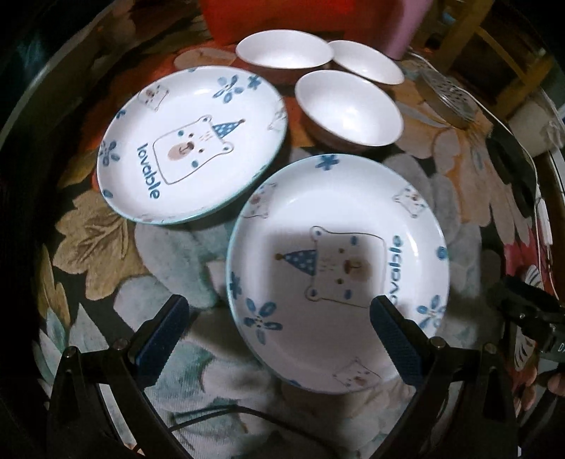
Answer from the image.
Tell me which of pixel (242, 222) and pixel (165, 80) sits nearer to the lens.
I'd say pixel (242, 222).

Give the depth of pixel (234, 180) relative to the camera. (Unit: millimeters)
177 millimetres, roughly.

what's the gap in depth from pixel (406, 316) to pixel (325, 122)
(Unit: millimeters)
Roughly 35 millimetres.

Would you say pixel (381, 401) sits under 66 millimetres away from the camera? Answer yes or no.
no

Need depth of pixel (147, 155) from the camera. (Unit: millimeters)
177 millimetres or so.

